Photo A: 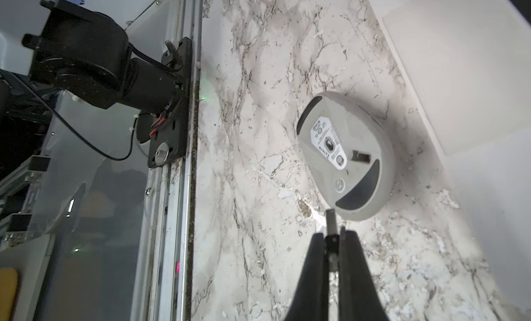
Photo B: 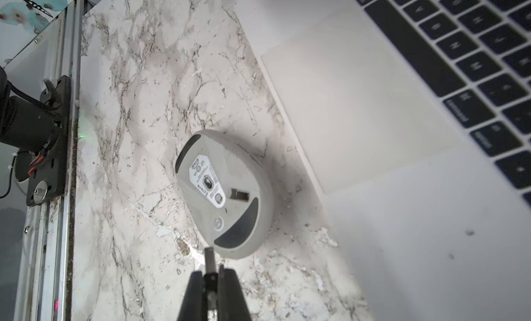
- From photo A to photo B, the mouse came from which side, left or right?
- right
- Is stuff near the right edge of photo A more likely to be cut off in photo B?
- no
